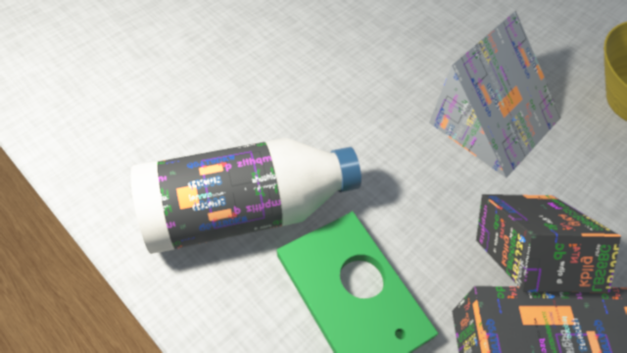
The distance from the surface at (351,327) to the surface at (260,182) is 10 cm.
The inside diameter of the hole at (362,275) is 3 cm.
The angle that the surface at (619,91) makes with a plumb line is 29 degrees.
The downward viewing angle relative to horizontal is 57 degrees.
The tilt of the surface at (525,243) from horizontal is 90 degrees.
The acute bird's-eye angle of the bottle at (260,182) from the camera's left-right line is 15 degrees.
